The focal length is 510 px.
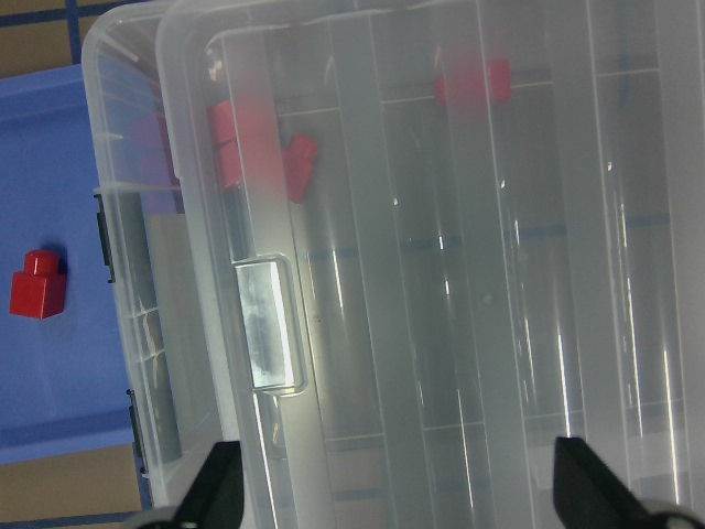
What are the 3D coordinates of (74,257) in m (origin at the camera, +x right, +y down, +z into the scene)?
(-0.260, -0.009, 0.472)

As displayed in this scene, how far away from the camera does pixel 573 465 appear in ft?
0.43

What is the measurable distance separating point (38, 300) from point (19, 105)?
6.74 inches

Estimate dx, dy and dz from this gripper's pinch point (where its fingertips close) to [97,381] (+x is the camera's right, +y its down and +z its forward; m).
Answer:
(-0.257, 0.052, 0.323)

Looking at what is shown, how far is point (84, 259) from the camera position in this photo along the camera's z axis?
472mm

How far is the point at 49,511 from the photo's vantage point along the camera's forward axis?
0.50m

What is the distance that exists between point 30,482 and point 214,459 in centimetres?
48.5

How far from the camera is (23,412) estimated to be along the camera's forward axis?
48.7 cm

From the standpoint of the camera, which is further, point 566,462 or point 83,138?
point 83,138

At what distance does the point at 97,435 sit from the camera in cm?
46.6

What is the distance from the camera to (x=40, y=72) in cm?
43.1

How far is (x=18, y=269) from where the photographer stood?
0.47m

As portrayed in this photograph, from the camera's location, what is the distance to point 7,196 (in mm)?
466

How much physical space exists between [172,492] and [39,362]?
24.9cm

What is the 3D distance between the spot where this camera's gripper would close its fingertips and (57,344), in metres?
0.43

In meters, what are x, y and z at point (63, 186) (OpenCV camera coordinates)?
(-0.266, -0.073, 0.465)

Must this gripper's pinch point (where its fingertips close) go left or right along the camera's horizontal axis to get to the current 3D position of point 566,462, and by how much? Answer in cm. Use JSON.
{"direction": "right", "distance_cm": 4.4}

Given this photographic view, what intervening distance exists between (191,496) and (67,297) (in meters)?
0.43

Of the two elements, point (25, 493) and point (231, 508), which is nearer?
point (231, 508)

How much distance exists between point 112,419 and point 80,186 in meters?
0.22

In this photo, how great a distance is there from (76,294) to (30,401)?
0.377 ft

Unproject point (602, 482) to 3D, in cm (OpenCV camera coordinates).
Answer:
(5.8, 5.0, 11.9)

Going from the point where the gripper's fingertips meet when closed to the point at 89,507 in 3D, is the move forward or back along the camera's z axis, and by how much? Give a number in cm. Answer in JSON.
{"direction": "forward", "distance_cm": 33.8}

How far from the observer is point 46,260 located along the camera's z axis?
0.46m
